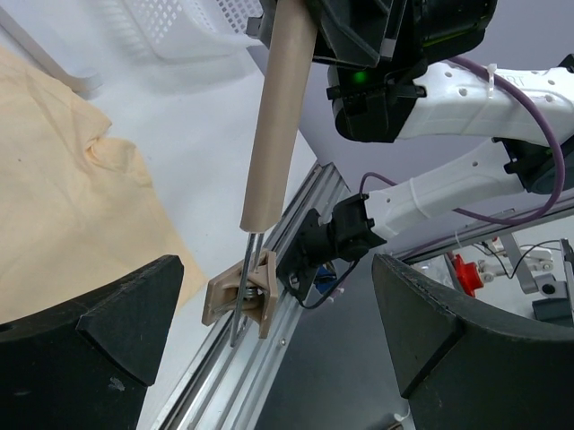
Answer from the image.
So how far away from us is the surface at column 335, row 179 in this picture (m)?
approx. 0.828 metres
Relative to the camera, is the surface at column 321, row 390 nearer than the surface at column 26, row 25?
nope
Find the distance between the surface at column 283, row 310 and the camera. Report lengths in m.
approx. 0.516 metres
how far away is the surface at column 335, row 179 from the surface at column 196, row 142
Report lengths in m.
approx. 0.408 metres
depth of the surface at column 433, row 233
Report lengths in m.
approx. 0.835 metres
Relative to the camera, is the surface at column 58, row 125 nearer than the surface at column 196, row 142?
yep
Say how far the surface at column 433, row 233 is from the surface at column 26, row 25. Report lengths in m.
approx. 0.809 metres
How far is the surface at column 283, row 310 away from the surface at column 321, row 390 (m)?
approx. 0.134 metres
